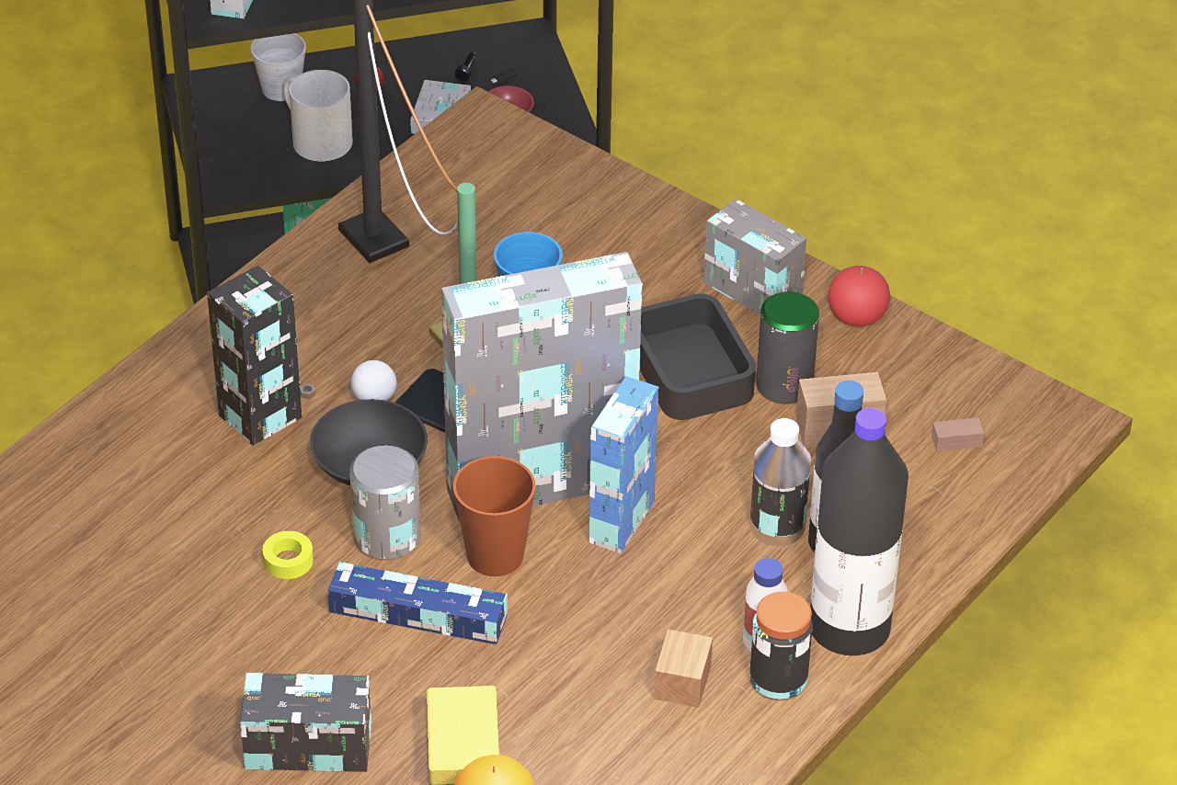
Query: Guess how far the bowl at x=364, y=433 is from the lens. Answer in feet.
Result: About 12 feet.
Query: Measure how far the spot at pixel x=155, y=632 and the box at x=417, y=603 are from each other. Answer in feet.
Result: About 1 foot.
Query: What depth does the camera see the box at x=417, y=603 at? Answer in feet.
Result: About 11 feet.
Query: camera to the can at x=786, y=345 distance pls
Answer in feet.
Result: About 12 feet.
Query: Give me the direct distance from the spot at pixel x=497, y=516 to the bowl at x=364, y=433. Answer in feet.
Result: About 1 foot.
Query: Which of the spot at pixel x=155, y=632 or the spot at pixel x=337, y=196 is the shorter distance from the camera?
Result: The spot at pixel x=155, y=632.
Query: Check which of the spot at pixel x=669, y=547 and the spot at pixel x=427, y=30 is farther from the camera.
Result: The spot at pixel x=427, y=30.
